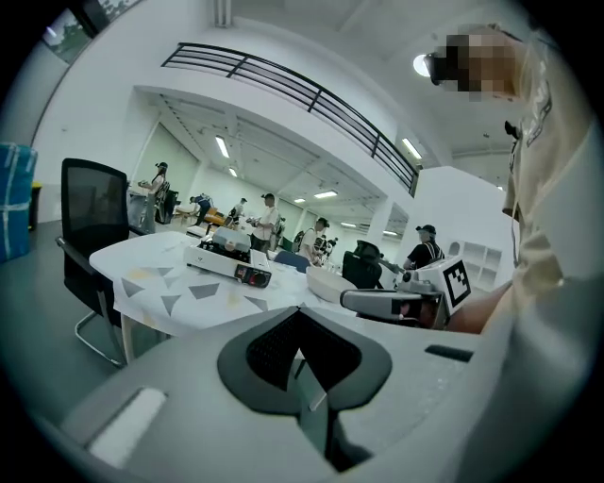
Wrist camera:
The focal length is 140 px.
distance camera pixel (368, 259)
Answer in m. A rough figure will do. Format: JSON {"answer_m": 1.2}
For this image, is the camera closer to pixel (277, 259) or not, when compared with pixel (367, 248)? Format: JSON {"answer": true}
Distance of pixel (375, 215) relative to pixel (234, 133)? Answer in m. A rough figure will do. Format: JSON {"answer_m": 3.6}
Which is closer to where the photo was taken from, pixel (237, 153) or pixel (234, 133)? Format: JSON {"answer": "pixel (234, 133)"}
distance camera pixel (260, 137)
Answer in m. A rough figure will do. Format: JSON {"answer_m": 2.7}
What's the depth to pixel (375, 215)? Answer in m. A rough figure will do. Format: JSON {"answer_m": 2.8}
